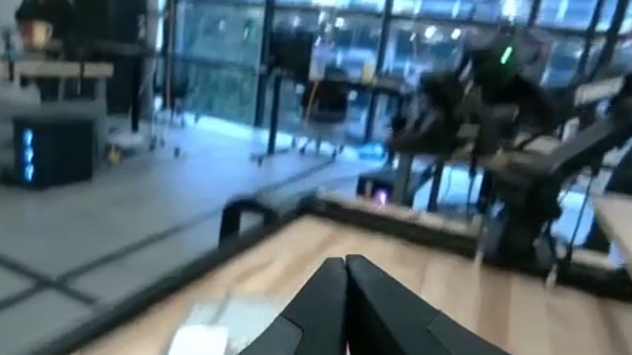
is the camera less than 40 cm away from the surface at (523, 185)
A) Yes
B) No
=> B
How far off is the surface at (381, 87) from whoever took this picture?
A) 170 cm
B) 774 cm
C) 282 cm
D) 467 cm
=> D
Is the camera more than 4 cm away from the surface at (389, 348)?
A) No
B) Yes
=> B
